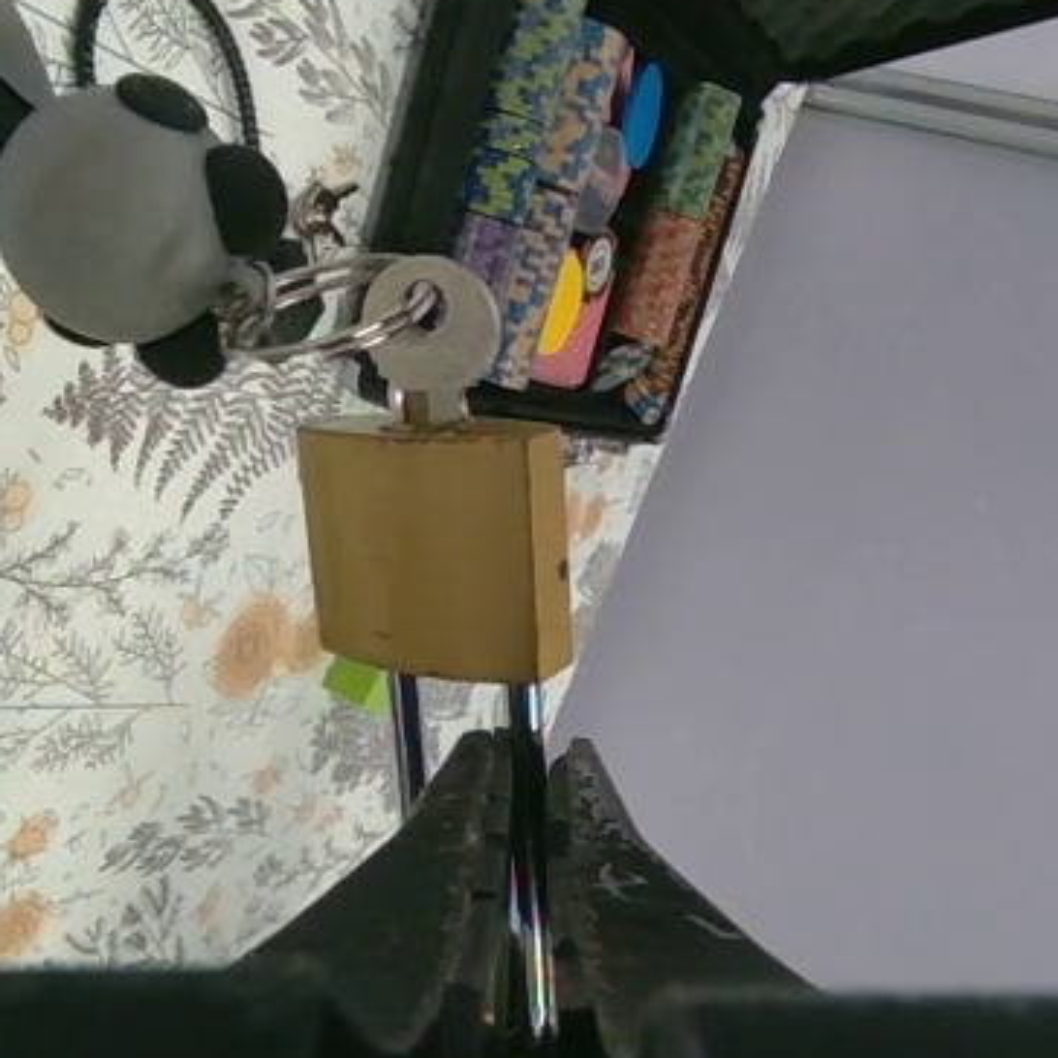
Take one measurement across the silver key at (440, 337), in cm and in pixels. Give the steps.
True size ≈ 1.4 cm
Endpoints: (372, 355), (499, 322)
Size in pixels = √((499 − 372)² + (355 − 322)²) = 131 px
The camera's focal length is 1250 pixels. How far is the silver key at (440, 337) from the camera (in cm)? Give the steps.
Distance from the camera = focal length × true size / size in pixels = 1250 × 1.4 / 131 = 13.4 cm
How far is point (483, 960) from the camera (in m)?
0.078
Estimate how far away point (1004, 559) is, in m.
0.809
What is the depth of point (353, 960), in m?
0.075
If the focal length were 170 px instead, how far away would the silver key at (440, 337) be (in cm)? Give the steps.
Distance from the camera = focal length × true size / size in pixels = 170 × 1.4 / 131 = 1.8 cm
